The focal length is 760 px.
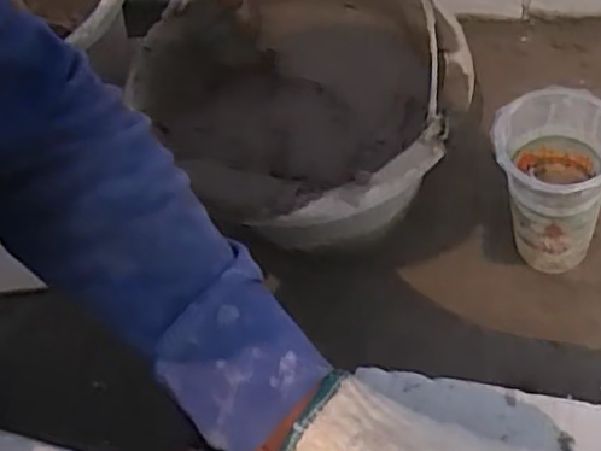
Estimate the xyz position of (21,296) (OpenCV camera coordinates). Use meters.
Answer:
(-0.222, 0.053, 0.688)

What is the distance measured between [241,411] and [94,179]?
0.125 metres

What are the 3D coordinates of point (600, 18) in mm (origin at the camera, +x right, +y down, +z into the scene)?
(302, -208, 713)

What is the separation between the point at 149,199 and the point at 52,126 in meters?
0.054

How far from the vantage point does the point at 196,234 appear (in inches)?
15.27

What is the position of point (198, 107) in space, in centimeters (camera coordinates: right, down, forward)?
(-7.7, -9.2, 60.2)

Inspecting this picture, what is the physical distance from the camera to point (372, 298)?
63.1 cm

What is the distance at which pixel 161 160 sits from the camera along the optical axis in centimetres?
40.0

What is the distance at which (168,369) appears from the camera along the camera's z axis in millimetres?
379

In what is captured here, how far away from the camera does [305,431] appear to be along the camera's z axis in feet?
1.121

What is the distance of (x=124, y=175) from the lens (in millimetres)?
380

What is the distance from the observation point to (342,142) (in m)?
0.575

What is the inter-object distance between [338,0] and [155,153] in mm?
293

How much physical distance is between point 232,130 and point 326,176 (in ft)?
0.289

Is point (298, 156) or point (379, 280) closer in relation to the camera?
point (298, 156)

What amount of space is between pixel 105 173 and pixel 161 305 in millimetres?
67

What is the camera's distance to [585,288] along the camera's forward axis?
1.997ft

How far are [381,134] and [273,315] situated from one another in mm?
237

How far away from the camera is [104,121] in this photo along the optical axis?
1.255 ft
